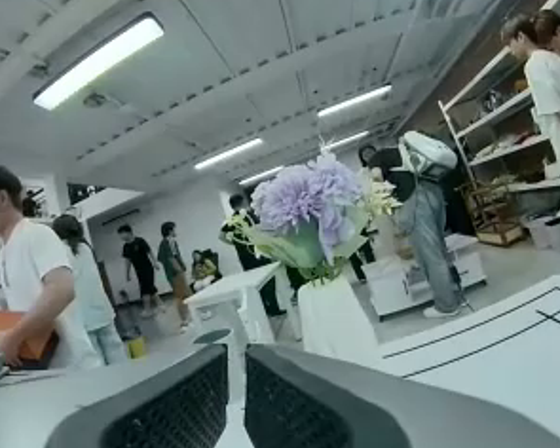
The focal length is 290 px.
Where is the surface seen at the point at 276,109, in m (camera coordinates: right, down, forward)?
(-0.033, -1.836, 4.419)

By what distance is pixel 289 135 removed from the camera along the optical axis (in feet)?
14.955

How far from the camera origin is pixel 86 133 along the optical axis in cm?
298.9

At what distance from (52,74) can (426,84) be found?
5428 millimetres

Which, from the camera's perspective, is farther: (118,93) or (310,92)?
(310,92)

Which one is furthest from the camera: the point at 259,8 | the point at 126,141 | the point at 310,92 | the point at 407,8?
the point at 310,92

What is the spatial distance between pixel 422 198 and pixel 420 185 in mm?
91

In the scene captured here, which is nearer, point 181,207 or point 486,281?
point 486,281

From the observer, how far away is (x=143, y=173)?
170.73 inches

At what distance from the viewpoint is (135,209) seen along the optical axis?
4374 millimetres

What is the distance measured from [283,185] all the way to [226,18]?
2.579 m

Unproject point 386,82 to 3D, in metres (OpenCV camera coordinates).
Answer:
(1.812, -2.301, 4.409)

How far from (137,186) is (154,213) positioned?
0.526m

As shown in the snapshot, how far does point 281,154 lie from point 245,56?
2047 millimetres

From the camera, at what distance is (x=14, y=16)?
3.723ft

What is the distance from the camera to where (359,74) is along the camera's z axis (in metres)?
4.103

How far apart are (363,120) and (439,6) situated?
7.747 ft

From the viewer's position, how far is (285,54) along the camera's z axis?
117.12 inches

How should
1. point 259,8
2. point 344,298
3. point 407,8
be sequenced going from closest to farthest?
point 344,298 < point 259,8 < point 407,8

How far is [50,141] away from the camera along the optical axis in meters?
2.766

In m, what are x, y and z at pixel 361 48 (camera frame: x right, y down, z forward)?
(1.113, -2.243, 3.353)

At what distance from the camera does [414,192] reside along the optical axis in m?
1.906
